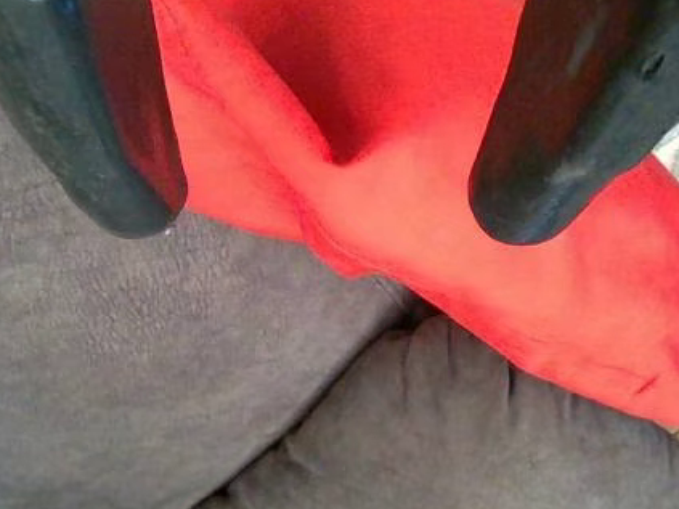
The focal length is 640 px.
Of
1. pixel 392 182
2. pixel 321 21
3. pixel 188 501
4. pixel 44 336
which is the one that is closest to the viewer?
pixel 392 182

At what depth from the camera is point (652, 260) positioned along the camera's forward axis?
0.864 feet

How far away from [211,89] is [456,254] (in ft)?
0.294

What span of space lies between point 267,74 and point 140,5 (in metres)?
0.093

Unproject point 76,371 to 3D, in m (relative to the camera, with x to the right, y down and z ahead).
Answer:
(-0.130, 0.058, 0.310)

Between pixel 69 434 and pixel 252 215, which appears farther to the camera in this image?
pixel 69 434

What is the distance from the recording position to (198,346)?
1.087ft

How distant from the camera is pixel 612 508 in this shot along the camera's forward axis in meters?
0.345

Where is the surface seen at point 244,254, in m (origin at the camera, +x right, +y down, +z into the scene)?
(-0.048, 0.000, 0.318)

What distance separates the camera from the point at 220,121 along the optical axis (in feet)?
0.604

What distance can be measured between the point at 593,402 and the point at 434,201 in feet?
0.734

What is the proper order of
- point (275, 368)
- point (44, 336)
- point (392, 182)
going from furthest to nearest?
point (275, 368)
point (44, 336)
point (392, 182)

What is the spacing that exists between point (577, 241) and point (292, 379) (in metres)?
0.203

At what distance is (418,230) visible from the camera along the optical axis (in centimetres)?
18.6

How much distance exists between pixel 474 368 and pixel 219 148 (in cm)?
20.5

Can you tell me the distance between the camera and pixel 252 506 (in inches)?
16.12

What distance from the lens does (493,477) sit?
1.097 ft

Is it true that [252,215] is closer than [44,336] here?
Yes

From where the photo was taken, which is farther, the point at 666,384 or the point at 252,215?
the point at 666,384

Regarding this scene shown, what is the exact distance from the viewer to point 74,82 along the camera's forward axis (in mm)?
60

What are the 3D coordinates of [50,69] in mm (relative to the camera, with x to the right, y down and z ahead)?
(-27, -17, 58)

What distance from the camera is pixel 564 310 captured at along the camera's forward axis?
0.245 metres

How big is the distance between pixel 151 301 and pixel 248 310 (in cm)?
5.2
